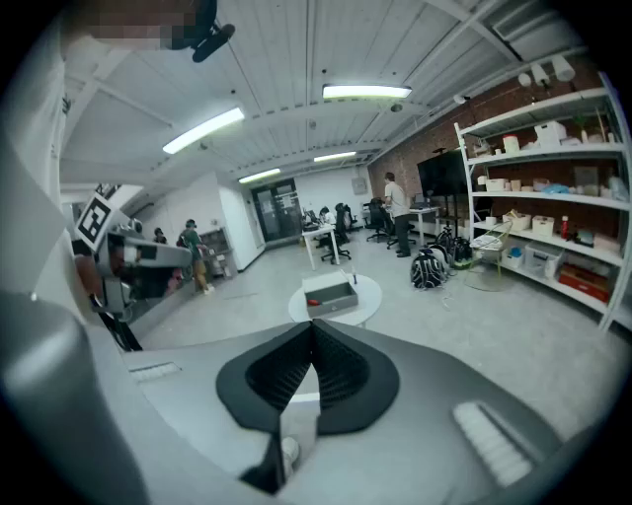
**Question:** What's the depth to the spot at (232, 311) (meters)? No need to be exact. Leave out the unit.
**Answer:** 2.0

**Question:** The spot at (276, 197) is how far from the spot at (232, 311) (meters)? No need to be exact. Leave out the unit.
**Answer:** 4.1

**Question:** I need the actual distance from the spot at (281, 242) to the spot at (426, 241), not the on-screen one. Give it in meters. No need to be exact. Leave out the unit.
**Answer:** 4.4

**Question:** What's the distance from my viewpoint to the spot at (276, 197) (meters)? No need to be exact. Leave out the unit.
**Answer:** 5.1

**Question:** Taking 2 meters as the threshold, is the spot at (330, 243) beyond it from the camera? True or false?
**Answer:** true

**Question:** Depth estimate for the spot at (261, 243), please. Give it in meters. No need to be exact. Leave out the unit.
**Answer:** 5.1

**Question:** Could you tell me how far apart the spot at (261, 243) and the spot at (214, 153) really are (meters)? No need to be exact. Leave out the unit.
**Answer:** 3.2

